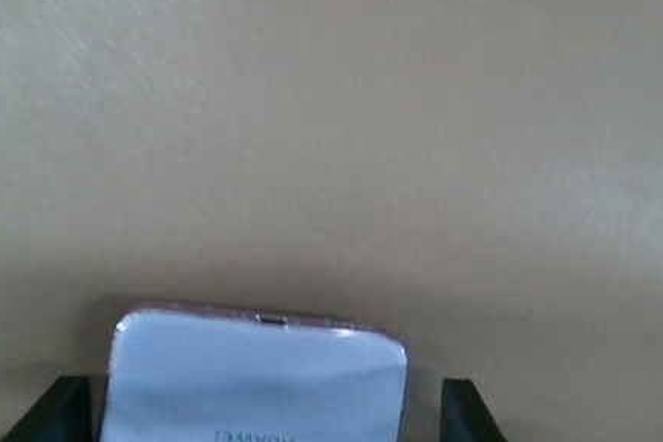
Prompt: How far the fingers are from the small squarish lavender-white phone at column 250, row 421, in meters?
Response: I estimate 0.028 meters.

